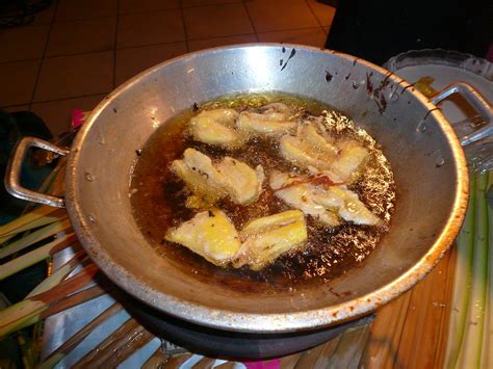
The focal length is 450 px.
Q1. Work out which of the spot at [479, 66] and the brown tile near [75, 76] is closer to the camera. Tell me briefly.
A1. The spot at [479, 66], by the look of it.

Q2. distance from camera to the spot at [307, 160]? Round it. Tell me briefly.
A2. 24 inches or so.

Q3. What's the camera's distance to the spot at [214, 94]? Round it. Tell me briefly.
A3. That's 28 inches.

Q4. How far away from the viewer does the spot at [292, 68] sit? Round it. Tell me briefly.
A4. 27 inches, roughly.

